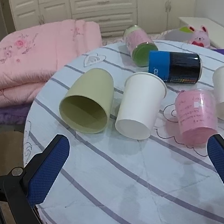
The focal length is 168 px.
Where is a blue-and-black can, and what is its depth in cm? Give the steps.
Location: (175, 68)
Edges: (147, 65), (201, 69)
Apparent span = √((201 − 147)² + (69 − 65)²) = 54 px
True span ≈ 10.9 cm
Distance from the camera = focal length × true span / apparent span = 168 × 10.9 / 54 = 33.9 cm
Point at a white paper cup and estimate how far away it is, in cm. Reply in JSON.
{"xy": [141, 106], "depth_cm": 22.8}
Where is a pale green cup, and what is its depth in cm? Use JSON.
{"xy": [87, 103], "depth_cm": 29.4}
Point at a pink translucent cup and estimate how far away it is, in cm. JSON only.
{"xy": [196, 117], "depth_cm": 20.9}
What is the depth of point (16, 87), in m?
0.71
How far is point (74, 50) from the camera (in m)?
0.92
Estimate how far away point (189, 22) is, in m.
1.53
